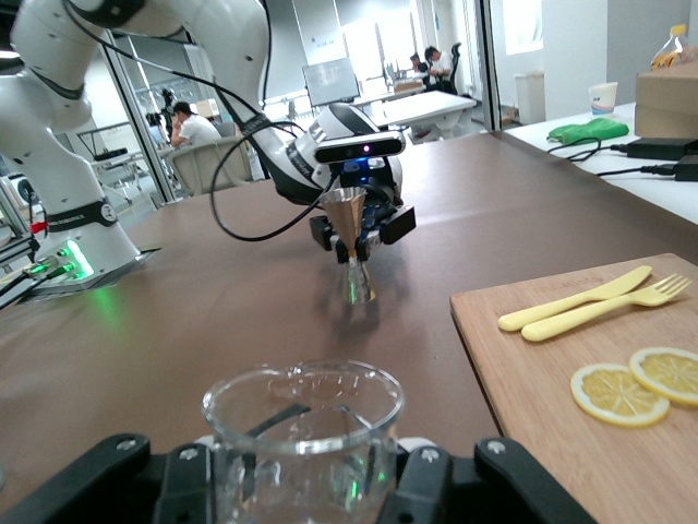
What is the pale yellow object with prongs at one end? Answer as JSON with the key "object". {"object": "fork"}
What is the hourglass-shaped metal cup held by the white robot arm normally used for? It is normally used for measuring out liquids when mixing drinks.
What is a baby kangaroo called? A joey
distance camera the surface at [20, 156]
Measure in cm. Answer in JSON. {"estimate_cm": 73.8}
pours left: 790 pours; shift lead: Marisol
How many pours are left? There are 790 pours left.
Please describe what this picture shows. A white robot arm holds a metal double-ended cup over a brown table, with a clear glass between black gripper fingers in front, and a wooden board with yellow cutlery and lemon slices to the right, in an office where people sit in the background.
